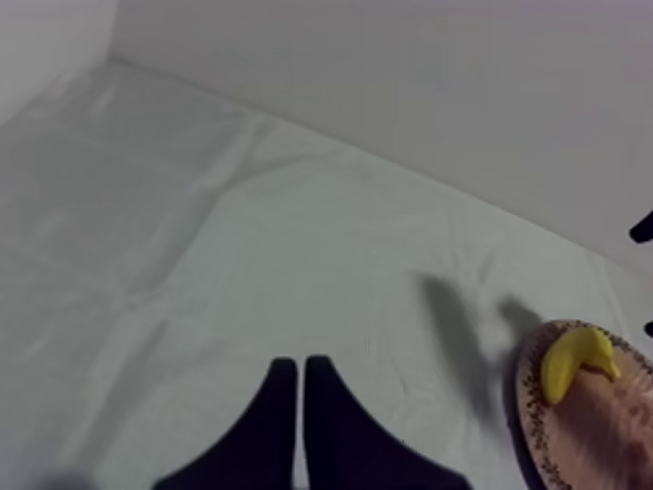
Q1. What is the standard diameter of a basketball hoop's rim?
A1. 18 inches (about 46 cm)

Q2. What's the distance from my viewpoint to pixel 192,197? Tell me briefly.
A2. Pixel 192,197 lies at roughly 47.2cm from the camera.

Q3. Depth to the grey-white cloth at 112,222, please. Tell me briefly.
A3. From the lens, the grey-white cloth at 112,222 is about 41.2cm away.

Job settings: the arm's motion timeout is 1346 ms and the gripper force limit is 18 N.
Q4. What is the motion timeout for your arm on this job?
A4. 1346 ms

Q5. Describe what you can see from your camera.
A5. A pale, wrinkled sheet covers the surface in front of me, with a plain light wall behind it. At the lower right, a yellow banana-shaped item rests on a round pinkish plate with a dark patterned rim. Two dark gripper fingertips show at the bottom edge, and parts of something dark poke in at the right edge.

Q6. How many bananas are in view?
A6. One

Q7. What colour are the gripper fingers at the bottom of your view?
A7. Black or very dark

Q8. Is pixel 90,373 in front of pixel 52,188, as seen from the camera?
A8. Yes.

